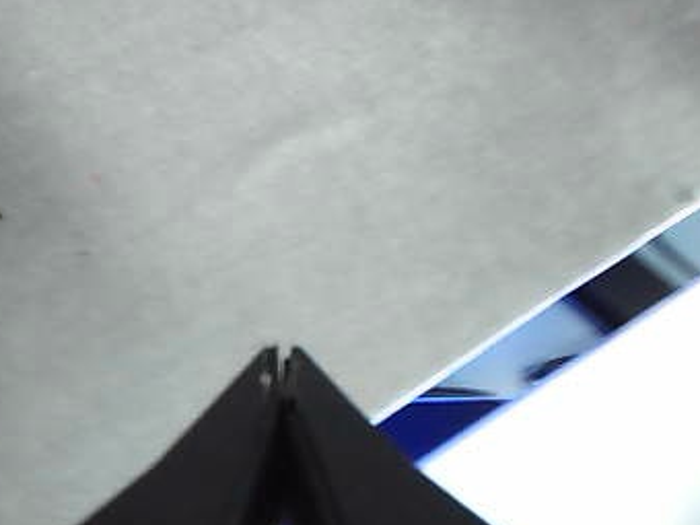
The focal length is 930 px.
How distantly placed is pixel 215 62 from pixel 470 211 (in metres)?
0.133

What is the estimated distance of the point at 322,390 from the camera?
0.382 feet

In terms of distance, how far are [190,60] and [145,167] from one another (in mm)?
55

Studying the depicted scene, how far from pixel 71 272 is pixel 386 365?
13.6 cm

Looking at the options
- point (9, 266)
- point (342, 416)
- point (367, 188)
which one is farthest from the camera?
point (367, 188)

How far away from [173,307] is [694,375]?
0.265m

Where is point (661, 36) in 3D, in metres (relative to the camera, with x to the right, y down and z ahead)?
(0.158, -0.116, 0.482)

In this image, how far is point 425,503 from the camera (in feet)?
0.295

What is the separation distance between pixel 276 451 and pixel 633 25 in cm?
42.0

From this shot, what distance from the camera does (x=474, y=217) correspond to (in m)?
0.427

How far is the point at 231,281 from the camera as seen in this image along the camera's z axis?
0.389m

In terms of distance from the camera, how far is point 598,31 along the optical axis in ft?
1.548

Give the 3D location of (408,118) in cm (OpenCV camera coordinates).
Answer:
(2.7, -6.7, 43.1)

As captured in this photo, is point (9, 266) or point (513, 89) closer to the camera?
point (9, 266)

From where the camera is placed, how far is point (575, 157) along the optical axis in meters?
0.450

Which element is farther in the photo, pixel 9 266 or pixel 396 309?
pixel 396 309

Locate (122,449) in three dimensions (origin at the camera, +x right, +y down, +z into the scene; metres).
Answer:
(-0.088, 0.072, 0.362)

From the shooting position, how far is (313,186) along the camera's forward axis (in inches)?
16.11

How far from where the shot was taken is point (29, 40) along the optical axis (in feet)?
1.277

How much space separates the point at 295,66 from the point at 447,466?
19.8 cm

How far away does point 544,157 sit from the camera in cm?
44.5

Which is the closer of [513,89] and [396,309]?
[396,309]

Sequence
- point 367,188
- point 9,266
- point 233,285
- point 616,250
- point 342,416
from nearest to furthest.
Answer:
point 342,416 < point 9,266 < point 233,285 < point 367,188 < point 616,250
